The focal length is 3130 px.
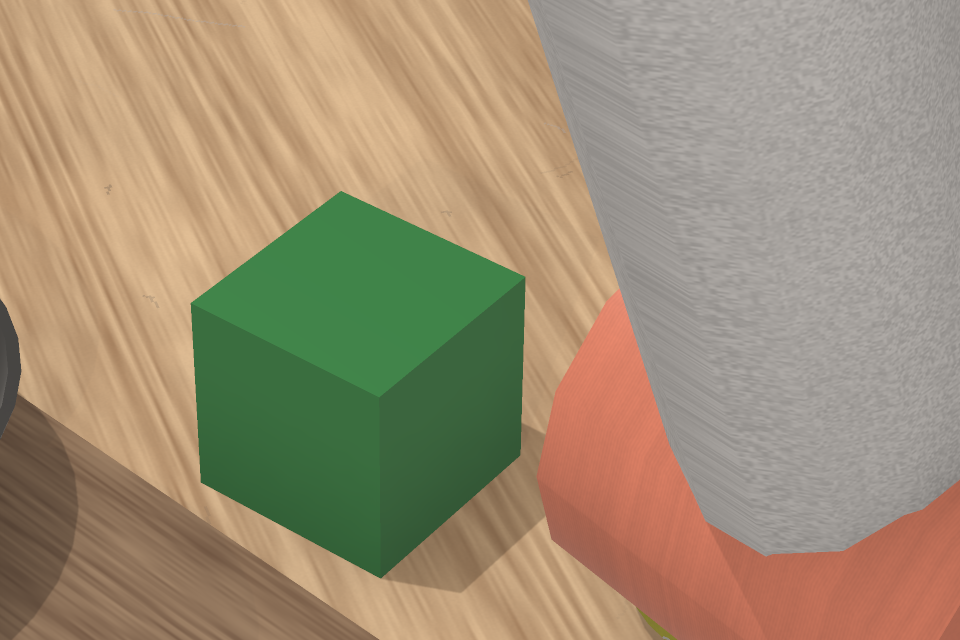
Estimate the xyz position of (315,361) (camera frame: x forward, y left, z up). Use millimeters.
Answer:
(693, 36, -9)

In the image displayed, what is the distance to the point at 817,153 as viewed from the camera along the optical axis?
421 millimetres

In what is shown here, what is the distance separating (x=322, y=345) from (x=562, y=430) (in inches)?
6.86

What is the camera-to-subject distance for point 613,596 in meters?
0.71

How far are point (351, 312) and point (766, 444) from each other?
245 millimetres

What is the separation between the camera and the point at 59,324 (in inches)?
31.06

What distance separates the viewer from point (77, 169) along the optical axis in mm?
841

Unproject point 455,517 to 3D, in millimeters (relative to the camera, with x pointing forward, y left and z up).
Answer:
(735, 6, -46)

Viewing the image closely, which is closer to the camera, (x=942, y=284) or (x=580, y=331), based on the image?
(x=942, y=284)

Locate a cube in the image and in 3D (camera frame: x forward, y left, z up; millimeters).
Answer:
[359,381], at (688, 26, -14)

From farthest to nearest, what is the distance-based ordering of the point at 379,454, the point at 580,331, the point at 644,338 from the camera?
the point at 580,331 → the point at 379,454 → the point at 644,338

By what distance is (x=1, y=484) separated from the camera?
0.74 meters

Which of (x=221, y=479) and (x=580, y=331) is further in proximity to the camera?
(x=580, y=331)

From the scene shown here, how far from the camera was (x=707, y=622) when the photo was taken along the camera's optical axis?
0.52 meters

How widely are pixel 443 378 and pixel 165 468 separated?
0.269 ft

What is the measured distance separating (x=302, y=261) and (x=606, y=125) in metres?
0.30

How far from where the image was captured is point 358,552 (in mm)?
718

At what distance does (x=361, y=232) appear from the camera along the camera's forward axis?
0.73 meters
